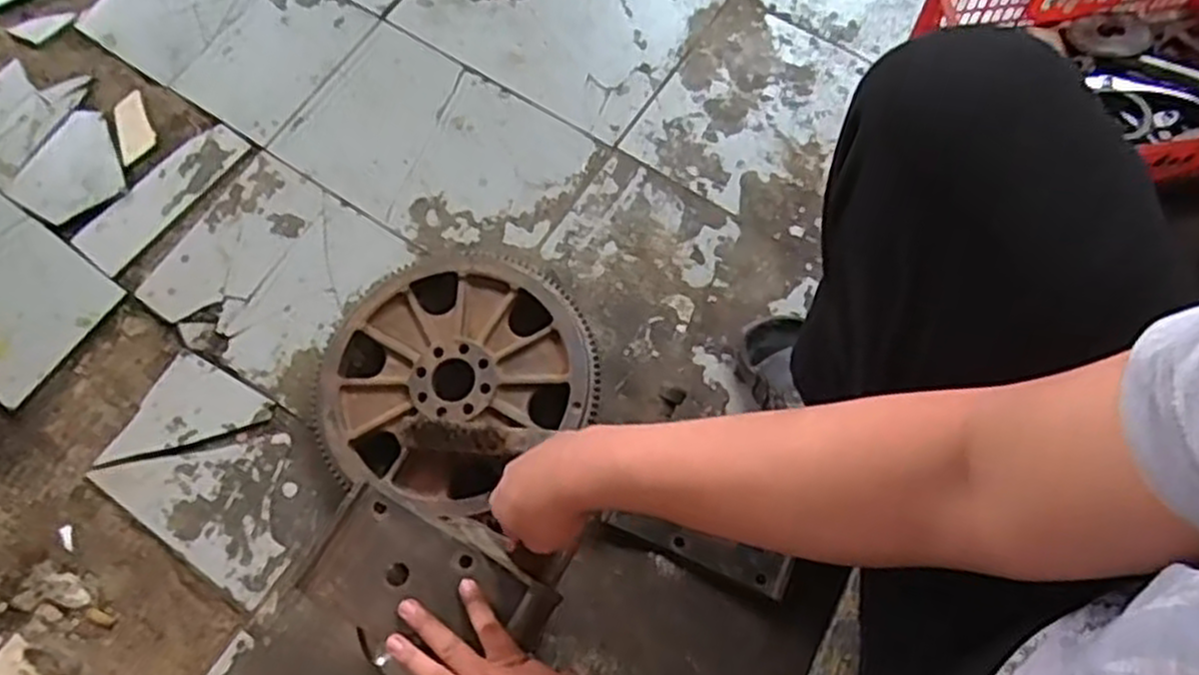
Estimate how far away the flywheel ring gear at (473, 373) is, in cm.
89.5
